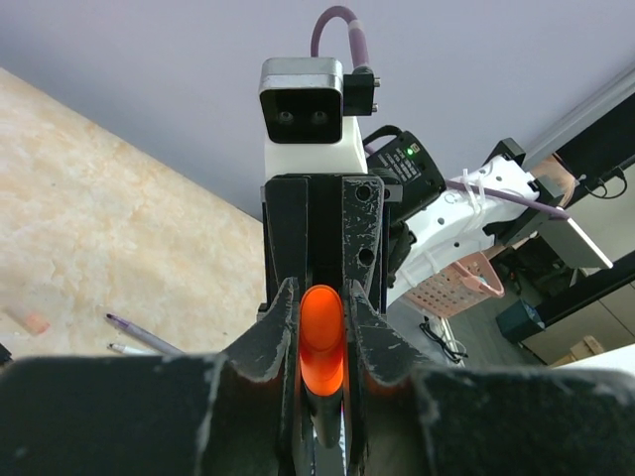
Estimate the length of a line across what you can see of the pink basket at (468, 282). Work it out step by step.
True span ≈ 21.7 cm
Edge pixels: (423, 307), (494, 271)
Span in pixels = √((494 − 423)² + (307 − 271)²) = 80 px
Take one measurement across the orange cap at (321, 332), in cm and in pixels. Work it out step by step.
True span ≈ 3.9 cm
Edge pixels: (321, 285), (321, 395)
Span in pixels = 395 − 285 = 110 px
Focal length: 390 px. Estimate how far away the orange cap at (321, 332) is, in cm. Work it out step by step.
Distance = focal length × true span / span in pixels = 390 × 3.9 / 110 = 13.8 cm
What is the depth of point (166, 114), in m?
0.674
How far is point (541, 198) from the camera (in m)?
0.430
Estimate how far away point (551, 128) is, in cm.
75.4
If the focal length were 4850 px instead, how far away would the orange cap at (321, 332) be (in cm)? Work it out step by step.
Distance = focal length × true span / span in pixels = 4850 × 3.9 / 110 = 172.0 cm
